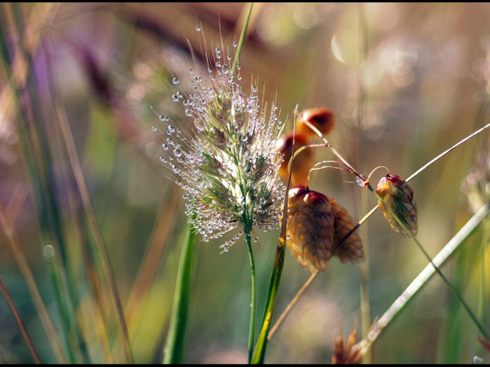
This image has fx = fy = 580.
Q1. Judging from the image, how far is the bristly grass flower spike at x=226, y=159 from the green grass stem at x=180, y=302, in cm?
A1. 2.9 centimeters

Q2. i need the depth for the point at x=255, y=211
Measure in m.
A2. 0.096 meters

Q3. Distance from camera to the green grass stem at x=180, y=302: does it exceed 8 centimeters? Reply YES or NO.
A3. YES

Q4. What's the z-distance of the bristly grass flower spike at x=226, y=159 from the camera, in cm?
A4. 9.8 centimeters

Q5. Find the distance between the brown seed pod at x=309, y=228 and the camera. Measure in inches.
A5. 3.7 inches

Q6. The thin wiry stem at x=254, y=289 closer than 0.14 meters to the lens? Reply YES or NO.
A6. YES

